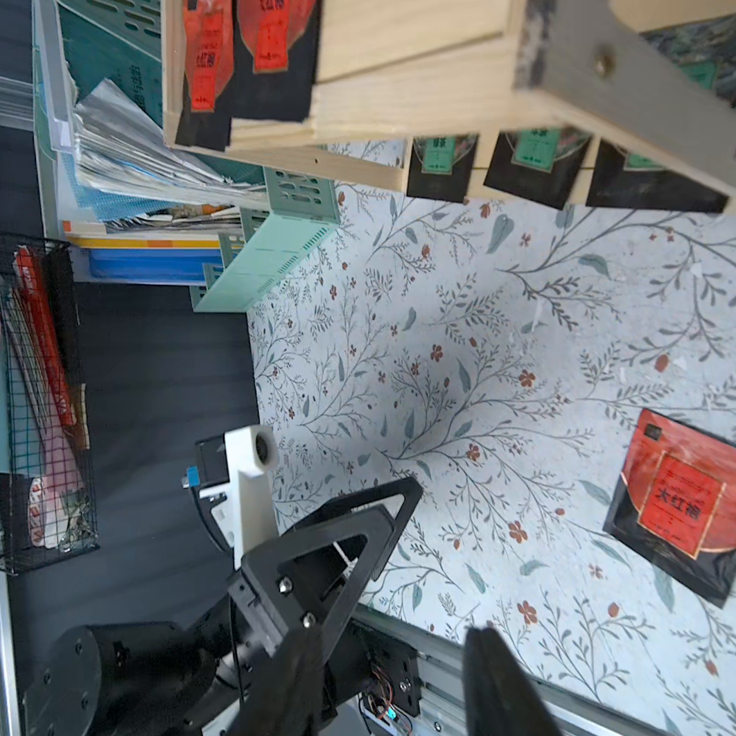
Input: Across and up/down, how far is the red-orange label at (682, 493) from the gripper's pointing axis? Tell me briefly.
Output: Go 17.5 centimetres to the right and 9.6 centimetres down.
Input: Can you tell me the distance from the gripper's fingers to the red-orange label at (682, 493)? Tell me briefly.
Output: Distance is 26.1 centimetres.
